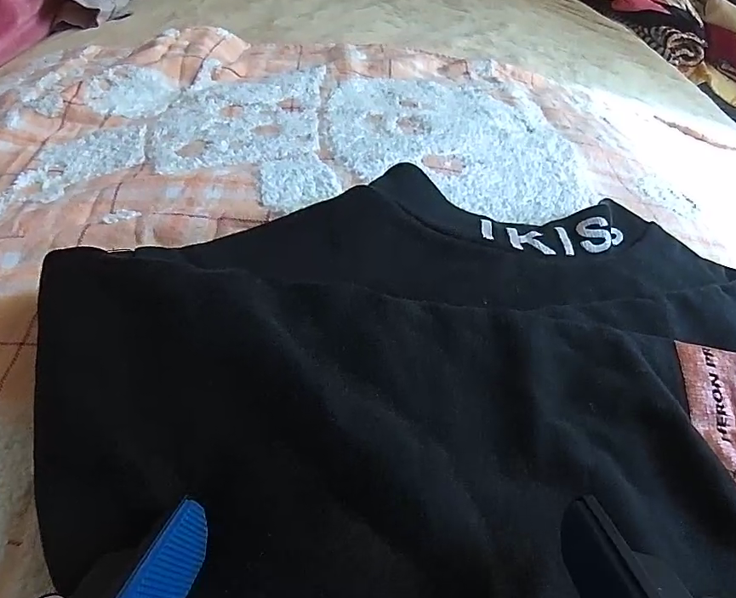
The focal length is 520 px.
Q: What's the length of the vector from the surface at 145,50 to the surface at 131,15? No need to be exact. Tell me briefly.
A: roughly 11 in
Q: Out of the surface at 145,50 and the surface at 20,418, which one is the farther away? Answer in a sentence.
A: I think the surface at 145,50.
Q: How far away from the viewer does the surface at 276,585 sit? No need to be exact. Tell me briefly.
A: Around 4 in.
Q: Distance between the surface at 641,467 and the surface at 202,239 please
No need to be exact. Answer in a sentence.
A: The distance is about 8 in.
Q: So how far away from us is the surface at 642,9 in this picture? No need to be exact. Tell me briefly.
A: Maybe 48 in.
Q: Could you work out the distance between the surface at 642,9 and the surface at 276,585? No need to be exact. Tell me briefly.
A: Roughly 65 in.
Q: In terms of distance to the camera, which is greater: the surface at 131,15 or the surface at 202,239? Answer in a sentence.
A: The surface at 131,15 is deeper.
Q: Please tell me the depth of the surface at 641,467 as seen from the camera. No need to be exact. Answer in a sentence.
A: The camera is 6 in from the surface at 641,467.
